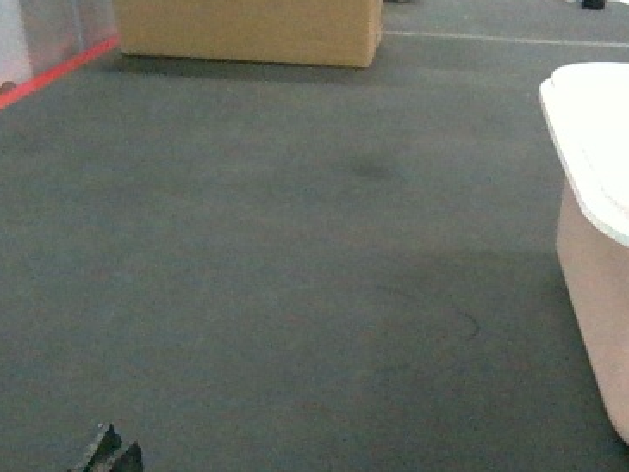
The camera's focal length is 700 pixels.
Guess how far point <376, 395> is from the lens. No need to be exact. 0.44 m.
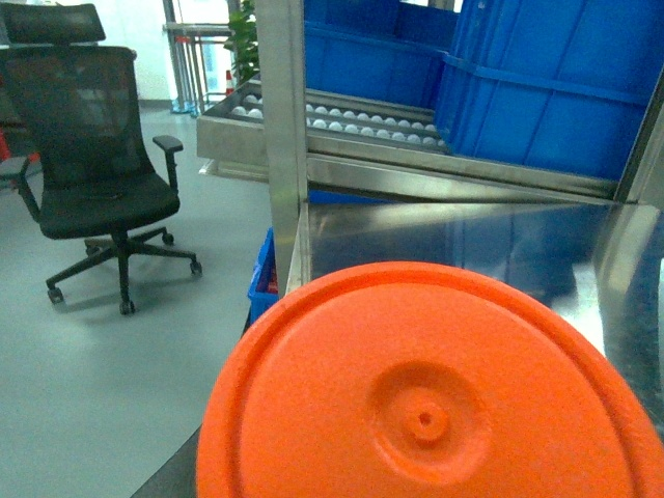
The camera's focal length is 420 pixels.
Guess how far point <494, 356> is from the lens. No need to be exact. 0.09 m.
